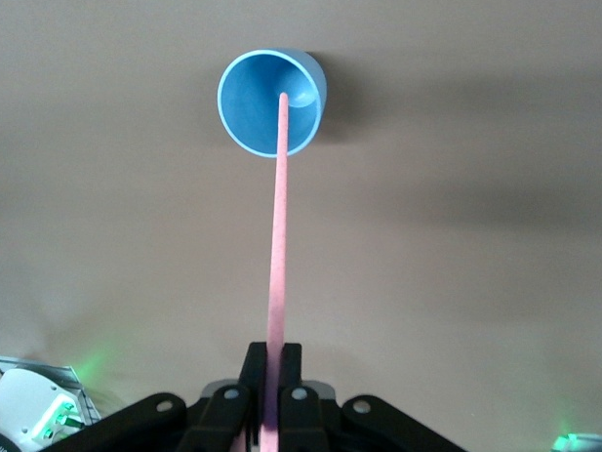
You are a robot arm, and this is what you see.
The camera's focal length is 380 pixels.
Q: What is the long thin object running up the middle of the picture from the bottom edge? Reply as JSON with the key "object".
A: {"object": "pink chopstick"}
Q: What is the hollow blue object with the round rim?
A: It is a blue cup.
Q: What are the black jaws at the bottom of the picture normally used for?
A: They are used for gripping and holding objects.
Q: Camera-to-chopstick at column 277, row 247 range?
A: 17.3 cm
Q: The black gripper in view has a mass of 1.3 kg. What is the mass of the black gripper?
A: 1.3 kg
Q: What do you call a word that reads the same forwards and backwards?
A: A palindrome
